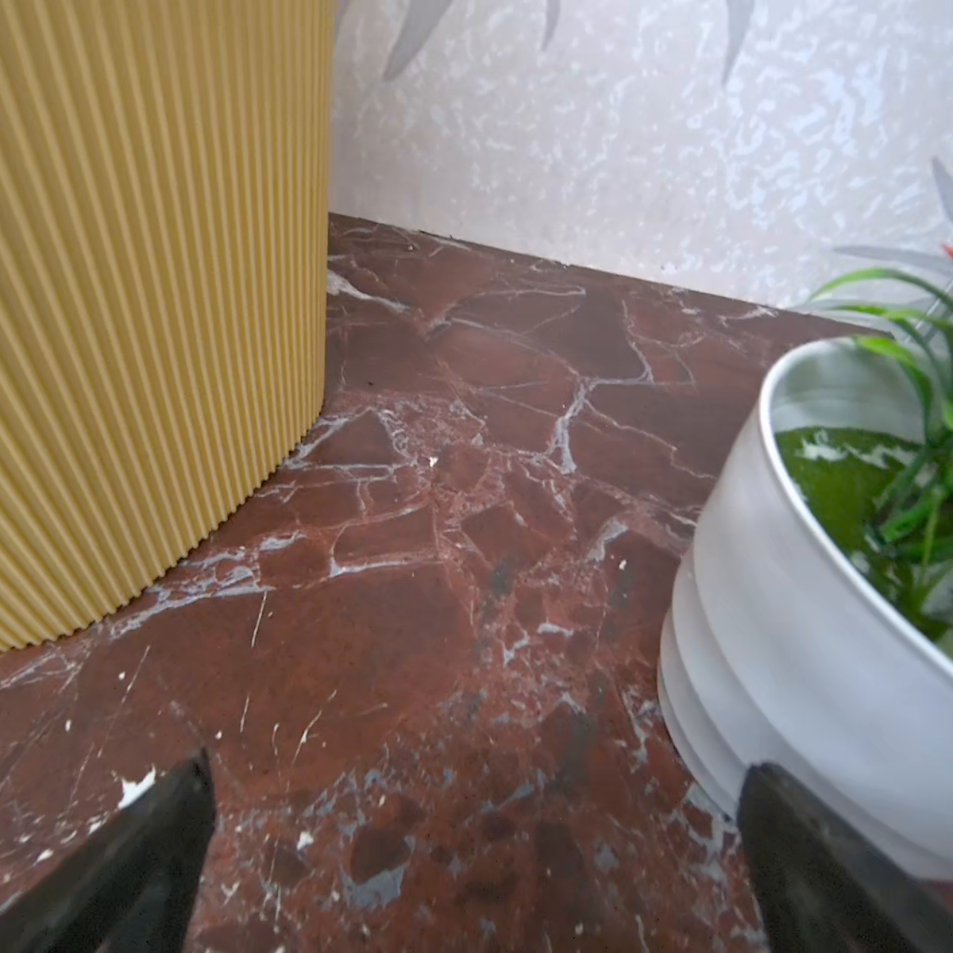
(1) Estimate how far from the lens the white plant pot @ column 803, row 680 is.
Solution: Roughly 4.7 in from the viewpoint.
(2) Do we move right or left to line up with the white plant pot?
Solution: Hmm, right.
